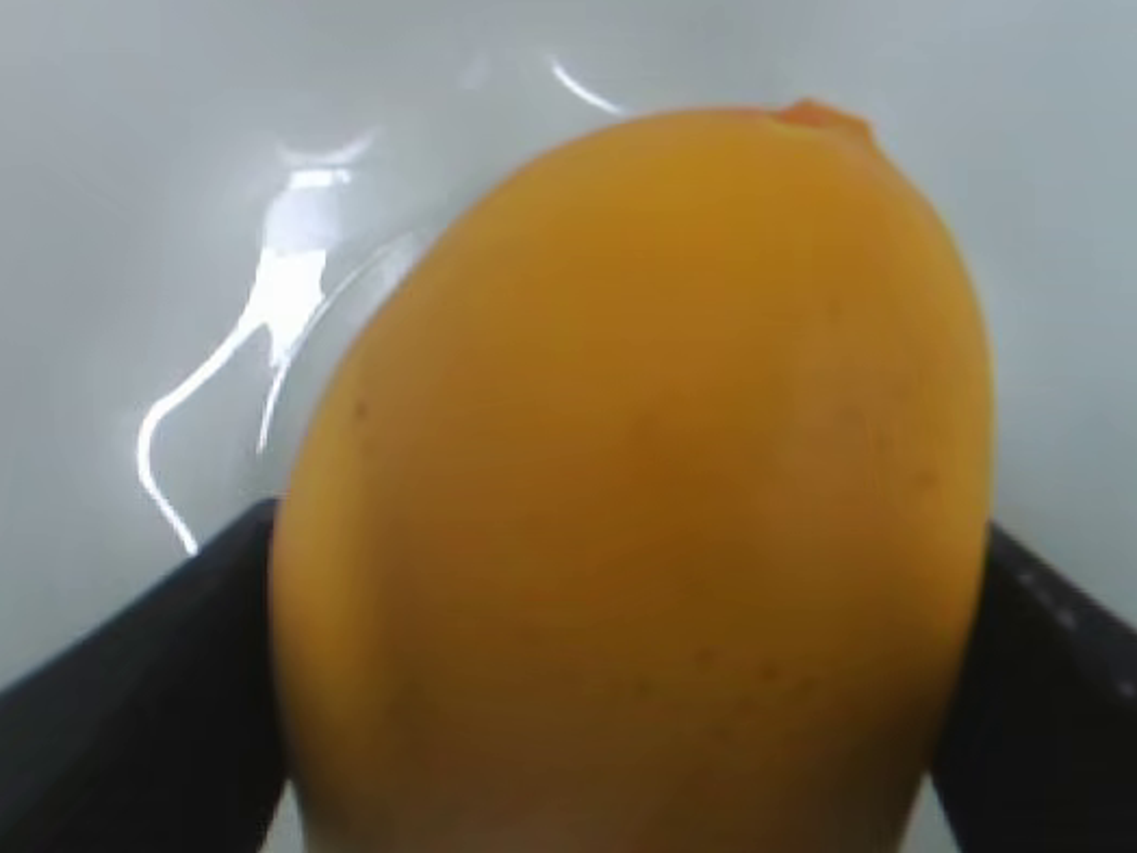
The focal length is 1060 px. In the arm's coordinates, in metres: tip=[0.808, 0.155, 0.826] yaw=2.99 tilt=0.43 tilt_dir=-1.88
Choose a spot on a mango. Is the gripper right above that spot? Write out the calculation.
Mango: pixel (643, 485)
Spot straight below the gripper: (610, 608)
Gap right in the image ≈ -0.002 m
Gap up in the image ≈ 0.018 m
Image right, in the arm's axes = (cos(yaw), sin(yaw)) = (cos(2.99), sin(2.99)) = (-0.989, 0.151)
Image up, in the arm's axes = (-sin(yaw), cos(yaw)) = (-0.151, -0.989)
Move = gap right × image right + gap up × image up = -0.002 × (-0.989, 0.151) + 0.018 × (-0.151, -0.989) = (-0.001, -0.018) m
Target = tip + move = (0.808, 0.155) + (-0.001, -0.018) = (0.807, 0.137) m
Distance to move = √((-0.001)² + (-0.018)²) = 0.018 m
Lined up (within 0.02 m)? 0.018 < 0.02, so yes
